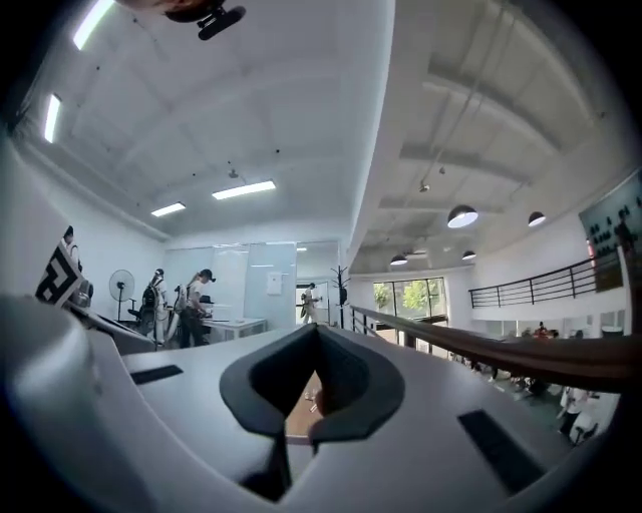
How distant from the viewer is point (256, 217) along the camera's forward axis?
3.594m

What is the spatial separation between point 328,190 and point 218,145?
2.522m

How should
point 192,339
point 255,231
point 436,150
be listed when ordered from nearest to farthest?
point 192,339
point 436,150
point 255,231

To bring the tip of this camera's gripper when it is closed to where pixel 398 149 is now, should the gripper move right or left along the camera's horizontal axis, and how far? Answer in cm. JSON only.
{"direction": "right", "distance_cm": 60.9}

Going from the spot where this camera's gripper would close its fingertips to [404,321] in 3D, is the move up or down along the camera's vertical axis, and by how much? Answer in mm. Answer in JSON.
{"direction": "down", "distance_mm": 356}

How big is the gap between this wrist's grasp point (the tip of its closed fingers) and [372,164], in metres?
1.342

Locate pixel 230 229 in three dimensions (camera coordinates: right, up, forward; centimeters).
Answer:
(-230.3, 60.4, 358.7)

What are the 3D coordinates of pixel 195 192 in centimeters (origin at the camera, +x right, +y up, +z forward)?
(-329.8, 160.8, 322.1)

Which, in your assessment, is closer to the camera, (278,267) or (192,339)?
(192,339)

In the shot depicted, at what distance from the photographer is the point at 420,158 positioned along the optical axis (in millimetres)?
2350

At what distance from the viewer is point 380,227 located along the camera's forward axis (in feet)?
15.786

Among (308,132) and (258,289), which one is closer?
(308,132)

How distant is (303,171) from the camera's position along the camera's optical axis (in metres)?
2.918

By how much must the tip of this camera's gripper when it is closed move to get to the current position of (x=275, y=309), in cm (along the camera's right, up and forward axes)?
(-88.0, -107.7, 279.8)

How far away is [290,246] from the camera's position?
3283 mm

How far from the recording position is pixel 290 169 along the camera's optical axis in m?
2.870

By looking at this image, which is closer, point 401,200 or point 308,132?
point 308,132

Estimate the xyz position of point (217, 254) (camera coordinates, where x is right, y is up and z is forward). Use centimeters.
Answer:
(-255.6, -4.4, 339.6)

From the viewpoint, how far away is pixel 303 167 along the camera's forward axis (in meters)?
2.827

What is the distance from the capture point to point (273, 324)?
2.819 metres

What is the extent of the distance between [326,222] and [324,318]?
3.402 m

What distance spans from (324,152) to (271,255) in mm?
2370

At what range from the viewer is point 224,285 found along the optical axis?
3136mm

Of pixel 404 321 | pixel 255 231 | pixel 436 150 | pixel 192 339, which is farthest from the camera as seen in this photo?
pixel 255 231

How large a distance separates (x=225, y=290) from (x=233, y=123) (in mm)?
3346

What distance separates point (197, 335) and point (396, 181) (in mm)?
4882

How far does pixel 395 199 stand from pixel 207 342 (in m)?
5.716
